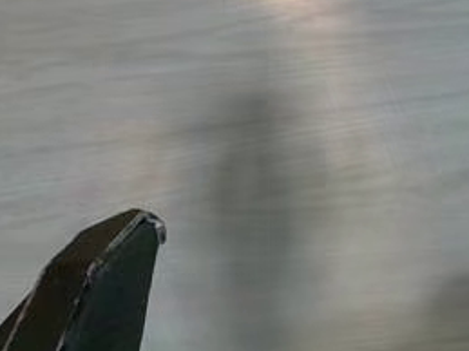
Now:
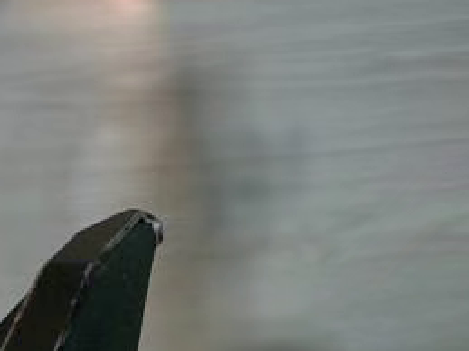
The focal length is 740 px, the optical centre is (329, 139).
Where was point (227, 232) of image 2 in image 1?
[426, 166]
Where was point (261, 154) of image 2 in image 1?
[454, 89]
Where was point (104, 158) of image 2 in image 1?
[300, 100]
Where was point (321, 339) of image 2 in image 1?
out of view
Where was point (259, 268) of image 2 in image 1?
[461, 201]
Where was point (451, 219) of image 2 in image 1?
out of view
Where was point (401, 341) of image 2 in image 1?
out of view
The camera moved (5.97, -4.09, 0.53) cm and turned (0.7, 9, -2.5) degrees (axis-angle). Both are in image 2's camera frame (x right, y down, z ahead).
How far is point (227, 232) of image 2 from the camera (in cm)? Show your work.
Same point in image 1: (426, 166)
Lens distortion: small
With the camera's turn undone = (426, 166) rotated by (-0.7, -9, 2.5) degrees = (308, 176)
Disparity in x = 308 − 227 = 81 px
Pixels from centre = 308 − 329 = -21 px
Depth = (focal length × move right − pixels from centre × move ahead) ÷ disparity = (740 × 5.97 − (-21) × 0.53) ÷ 81 = (4417.8 − (-11.13)) ÷ 81 = 4428.93 ÷ 81 = 54.7 cm
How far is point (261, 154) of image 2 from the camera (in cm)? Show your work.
Same point in image 1: (454, 89)
Lens distortion: small
With the camera's turn undone = (454, 89) rotated by (-0.7, -9, 2.5) degrees = (338, 102)
Disparity in x = 338 − 261 = 77 px
Pixels from centre = 338 − 329 = 9 px
Depth = (focal length × move right − pixels from centre × move ahead) ÷ disparity = (740 × 5.97 − 9 × 0.53) ÷ 77 = (4417.8 − 4.77) ÷ 77 = 4413.03 ÷ 77 = 57.3 cm
